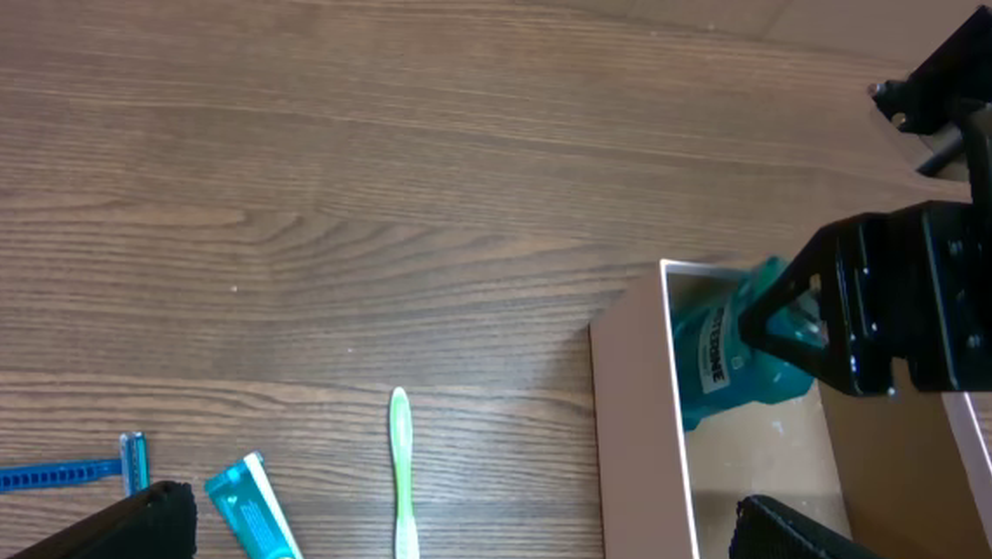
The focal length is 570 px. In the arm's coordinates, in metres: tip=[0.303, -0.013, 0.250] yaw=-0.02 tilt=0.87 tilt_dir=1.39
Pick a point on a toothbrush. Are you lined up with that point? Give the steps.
Toothbrush: at (408, 549)
Where the gripper would land if it went straight down: (372, 543)
Gap right in the image ≈ 0.020 m
Gap up in the image ≈ -0.004 m
Image right, in the arm's axes = (cos(yaw), sin(yaw)) = (cos(-0.02), sin(-0.02)) = (1.000, -0.020)
Image up, in the arm's axes = (-sin(yaw), cos(yaw)) = (0.020, 1.000)
Move = gap right × image right + gap up × image up = 0.020 × (1.000, -0.020) + (-0.004) × (0.020, 1.000) = (0.020, -0.004) m
Goal = tip + move = (0.303, -0.013) + (0.020, -0.004) = (0.323, -0.017) m
Distance to move = √(0.020² + (-0.004)²) = 0.02040 m
Lined up (within 0.02 m)? 0.02040 ≥ 0.02, so no
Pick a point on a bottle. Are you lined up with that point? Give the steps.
Bottle: at (731, 375)
Where the gripper would land if it went straight down: (372, 543)
Gap right in the image ≈ 0.177 m
Gap up in the image ≈ 0.083 m
Image right, in the arm's axes = (cos(yaw), sin(yaw)) = (cos(-0.02), sin(-0.02)) = (1.000, -0.020)
Image up, in the arm's axes = (-sin(yaw), cos(yaw)) = (0.020, 1.000)
Move = gap right × image right + gap up × image up = 0.177 × (1.000, -0.020) + 0.083 × (0.020, 1.000) = (0.179, 0.079) m
Goal = tip + move = (0.303, -0.013) + (0.179, 0.079) = (0.482, 0.066) m
Distance to move = √(0.179² + 0.079²) = 0.196 m
Lined up (within 0.02 m)? 0.196 ≥ 0.02, so no
